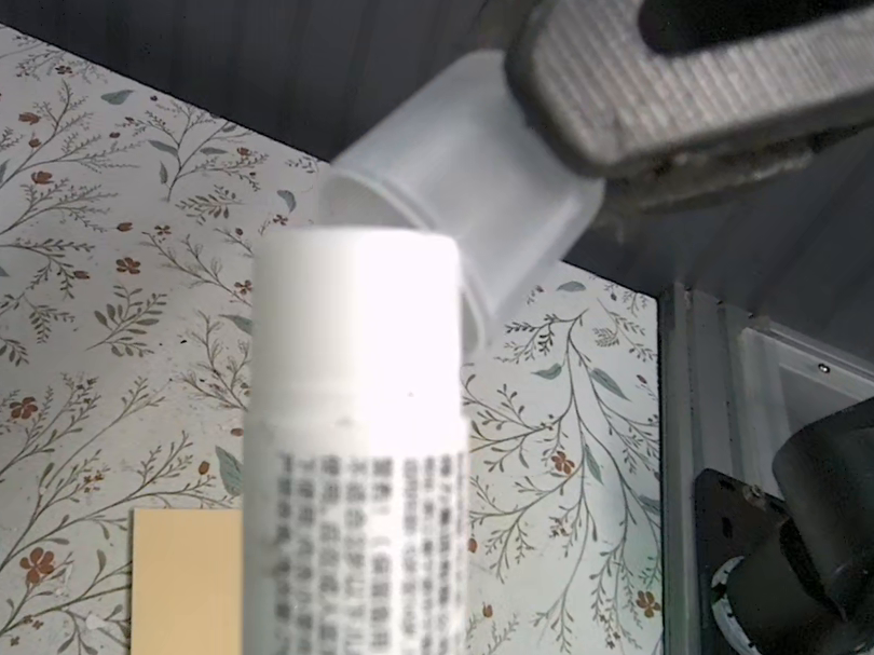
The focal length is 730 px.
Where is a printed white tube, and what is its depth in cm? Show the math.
Location: (359, 537)
Edges: (243, 609), (467, 611)
Size in pixels = √((467 − 243)² + (611 − 609)²) = 224 px
Real size ≈ 2.3 cm
Distance from the camera = focal length × real size / size in pixels = 730 × 2.3 / 224 = 7.5 cm
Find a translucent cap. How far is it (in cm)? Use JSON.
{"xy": [456, 192], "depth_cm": 7.6}
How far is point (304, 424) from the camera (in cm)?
7.0
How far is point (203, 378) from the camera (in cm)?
44.4
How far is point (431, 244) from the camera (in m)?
0.073
